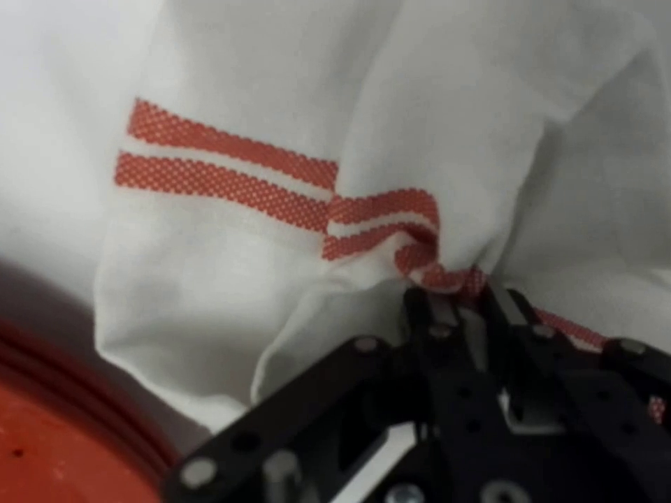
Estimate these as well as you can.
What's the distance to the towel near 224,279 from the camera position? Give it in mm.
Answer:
165 millimetres
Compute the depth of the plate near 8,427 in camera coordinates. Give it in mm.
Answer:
168 millimetres
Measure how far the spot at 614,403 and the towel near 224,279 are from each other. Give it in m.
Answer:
0.11 metres
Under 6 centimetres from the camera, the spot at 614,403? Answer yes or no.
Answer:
No
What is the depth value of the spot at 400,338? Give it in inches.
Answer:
6 inches
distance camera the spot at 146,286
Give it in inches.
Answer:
6 inches
